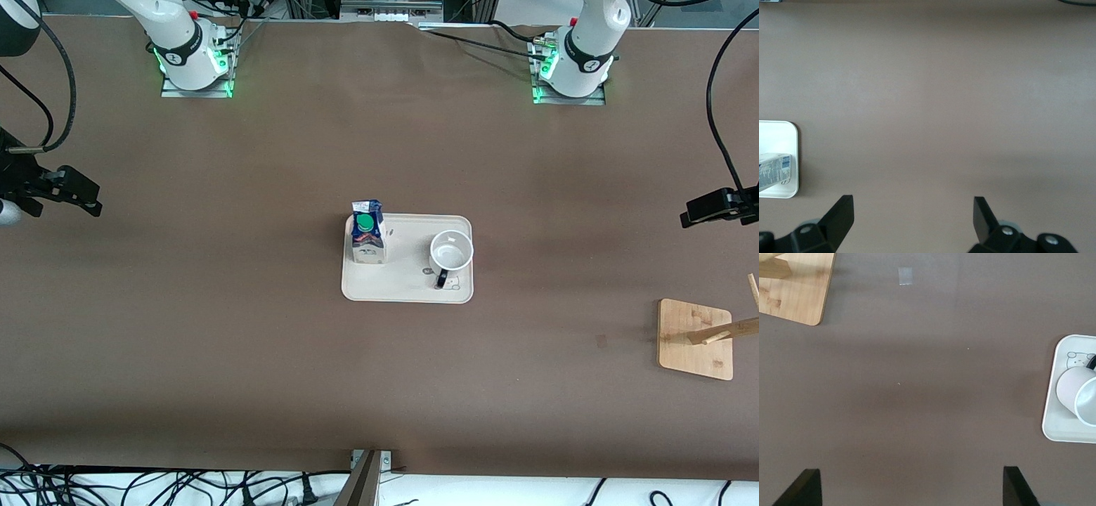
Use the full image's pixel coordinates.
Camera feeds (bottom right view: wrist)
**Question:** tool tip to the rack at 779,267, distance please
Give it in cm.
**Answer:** 43.4 cm.

